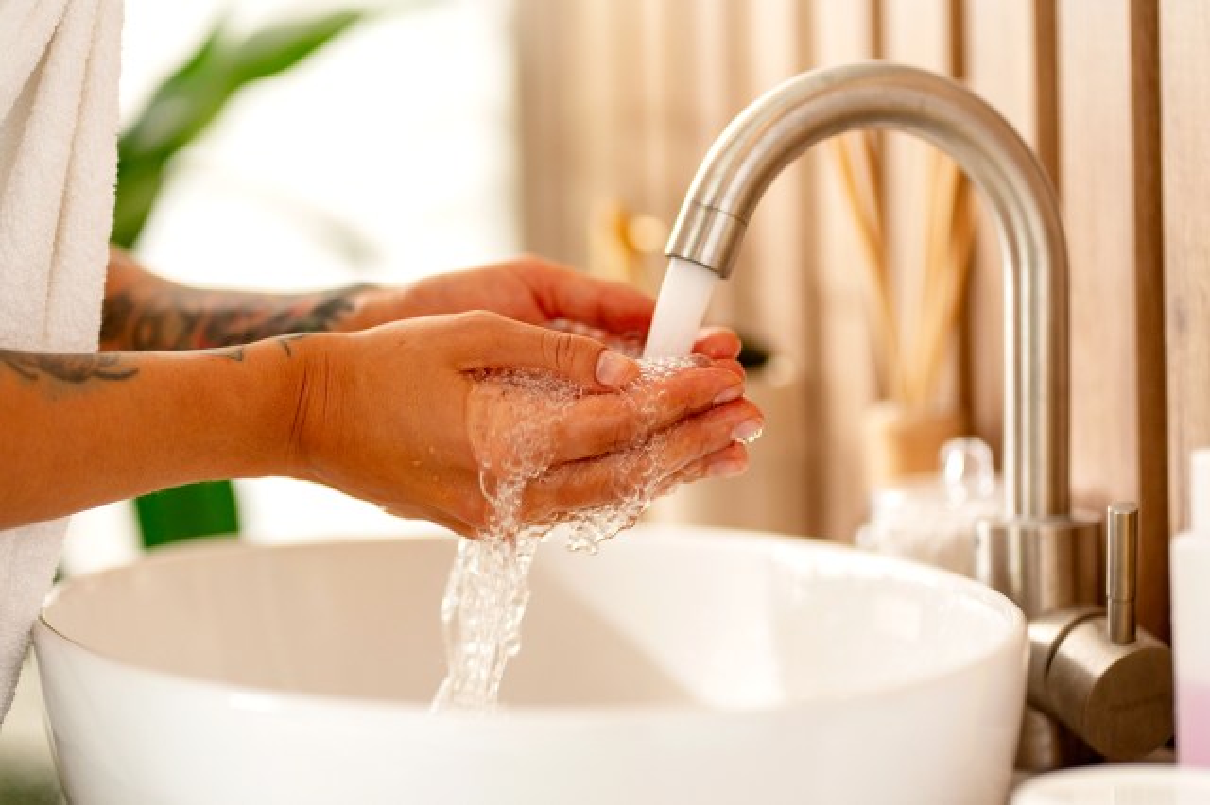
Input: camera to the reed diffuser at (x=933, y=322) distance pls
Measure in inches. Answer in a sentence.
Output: Seen from the camera, the reed diffuser at (x=933, y=322) lies at a depth of 47.1 in.
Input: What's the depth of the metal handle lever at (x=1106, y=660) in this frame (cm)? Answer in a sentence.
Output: The metal handle lever at (x=1106, y=660) has a depth from the camera of 90.2 cm.
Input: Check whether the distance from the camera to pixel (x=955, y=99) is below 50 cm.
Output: Nope.
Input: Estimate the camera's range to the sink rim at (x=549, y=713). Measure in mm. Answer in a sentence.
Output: From the lens, the sink rim at (x=549, y=713) is about 726 mm away.
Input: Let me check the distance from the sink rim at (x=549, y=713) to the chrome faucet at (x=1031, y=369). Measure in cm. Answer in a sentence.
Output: As the crow flies, the sink rim at (x=549, y=713) to the chrome faucet at (x=1031, y=369) is 31.4 cm.
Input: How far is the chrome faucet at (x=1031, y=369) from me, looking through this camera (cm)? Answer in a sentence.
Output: From where the picture was taken, the chrome faucet at (x=1031, y=369) is about 94.5 cm away.
